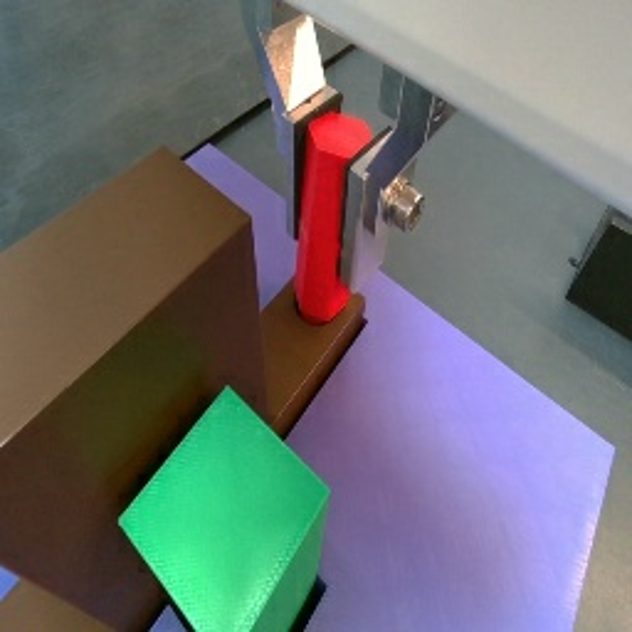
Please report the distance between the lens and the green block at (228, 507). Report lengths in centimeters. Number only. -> 7.6
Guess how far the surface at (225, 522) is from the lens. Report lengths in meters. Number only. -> 0.075
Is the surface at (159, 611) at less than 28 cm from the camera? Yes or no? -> Yes
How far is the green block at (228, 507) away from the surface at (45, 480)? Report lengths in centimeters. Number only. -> 3.1
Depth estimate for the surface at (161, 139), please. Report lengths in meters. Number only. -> 0.299
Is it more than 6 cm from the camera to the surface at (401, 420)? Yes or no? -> Yes
